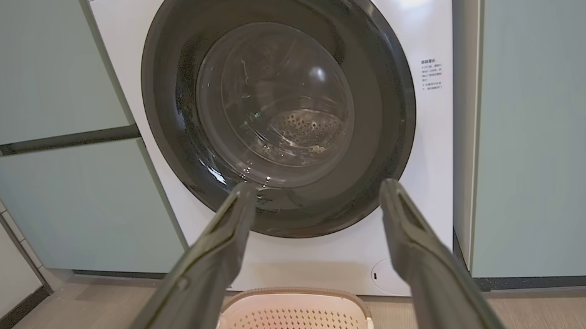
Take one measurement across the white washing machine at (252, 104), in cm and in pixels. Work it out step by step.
Actual span ≈ 59.3 cm
Endpoints: (129, 104), (451, 104)
Span in the image = 451 - 129 = 322 px
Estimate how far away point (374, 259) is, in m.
0.647
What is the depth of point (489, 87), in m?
0.465
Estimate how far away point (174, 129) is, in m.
0.583
